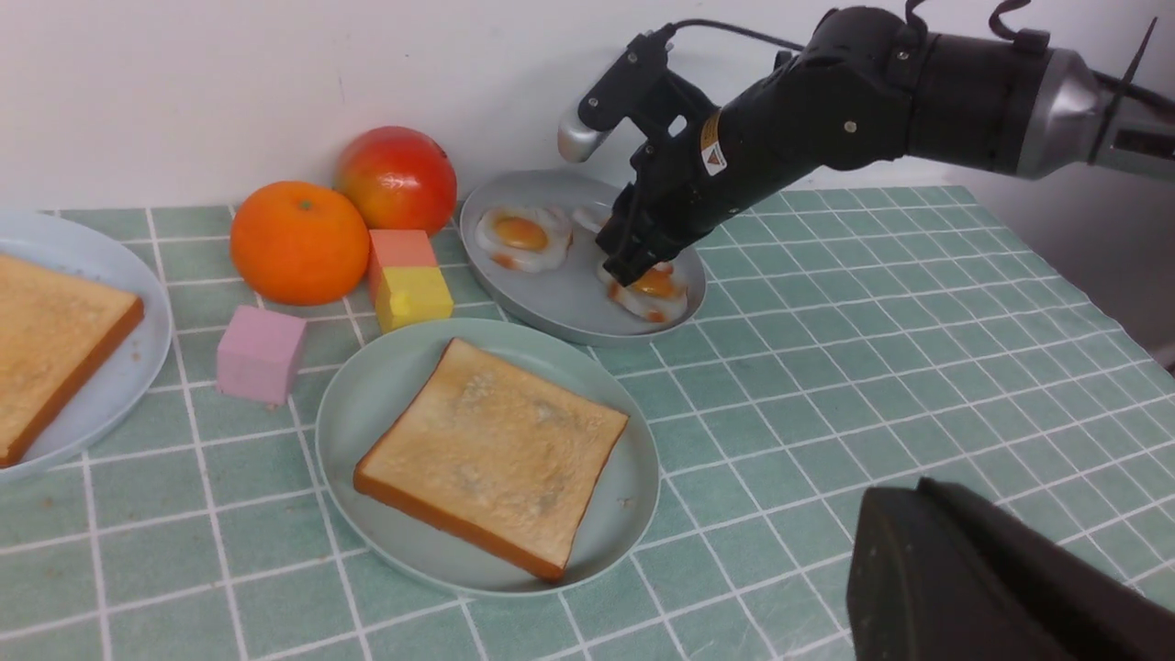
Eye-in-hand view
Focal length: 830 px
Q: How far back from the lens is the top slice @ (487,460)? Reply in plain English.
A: In camera coordinates, the top slice @ (487,460) has a depth of 42.7 centimeters.
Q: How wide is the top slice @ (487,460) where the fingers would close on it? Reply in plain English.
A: The estimated width of the top slice @ (487,460) is 10.6 centimeters.
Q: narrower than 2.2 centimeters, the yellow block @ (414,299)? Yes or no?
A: no
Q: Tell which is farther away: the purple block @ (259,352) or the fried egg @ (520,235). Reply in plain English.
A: Depth comparison of the purple block @ (259,352) and the fried egg @ (520,235): the farther is the fried egg.
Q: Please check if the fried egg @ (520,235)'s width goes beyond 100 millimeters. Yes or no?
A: no
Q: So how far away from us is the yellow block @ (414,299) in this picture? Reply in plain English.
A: The yellow block @ (414,299) has a depth from the camera of 48.3 centimeters.
